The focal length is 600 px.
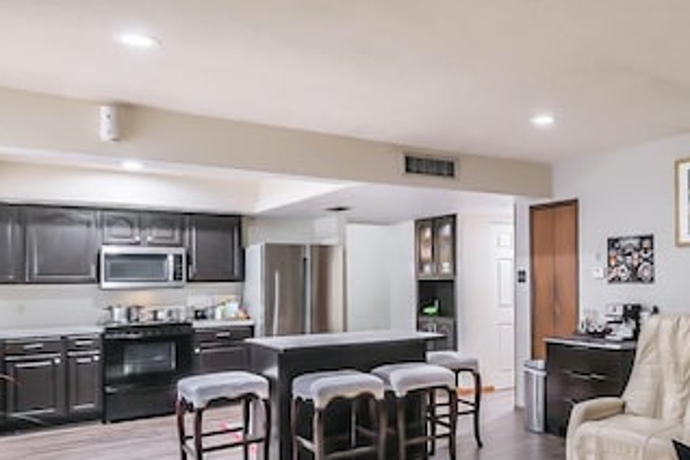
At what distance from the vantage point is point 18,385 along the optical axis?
6.11 m

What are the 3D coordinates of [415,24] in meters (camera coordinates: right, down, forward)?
(0.33, -0.87, 2.66)

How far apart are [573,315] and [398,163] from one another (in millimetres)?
2133

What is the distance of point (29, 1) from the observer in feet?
8.89

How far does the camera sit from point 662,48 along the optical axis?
2.71 metres

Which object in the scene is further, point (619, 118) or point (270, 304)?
point (270, 304)

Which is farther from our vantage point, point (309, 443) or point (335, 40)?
point (309, 443)

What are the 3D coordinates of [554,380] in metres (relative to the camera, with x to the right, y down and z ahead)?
(1.76, 1.27, 4.75)

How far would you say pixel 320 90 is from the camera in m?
3.65

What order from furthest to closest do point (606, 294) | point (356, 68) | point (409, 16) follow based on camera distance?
point (606, 294) → point (356, 68) → point (409, 16)

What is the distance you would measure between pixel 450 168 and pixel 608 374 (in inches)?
84.8

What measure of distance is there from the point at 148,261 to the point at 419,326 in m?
3.31

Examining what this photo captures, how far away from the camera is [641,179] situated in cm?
461

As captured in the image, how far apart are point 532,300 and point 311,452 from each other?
8.82 ft

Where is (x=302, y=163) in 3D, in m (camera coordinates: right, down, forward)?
(-0.26, -0.47, 4.63)

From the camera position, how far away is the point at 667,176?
4386mm

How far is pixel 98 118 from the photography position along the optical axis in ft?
13.5

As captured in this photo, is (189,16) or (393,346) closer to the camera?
(189,16)

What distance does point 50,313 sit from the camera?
6968mm

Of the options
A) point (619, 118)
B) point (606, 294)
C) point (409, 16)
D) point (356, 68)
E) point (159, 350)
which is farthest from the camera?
point (159, 350)

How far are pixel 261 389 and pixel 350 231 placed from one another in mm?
5033

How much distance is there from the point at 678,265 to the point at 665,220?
0.38 m

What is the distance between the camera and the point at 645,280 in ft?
14.8
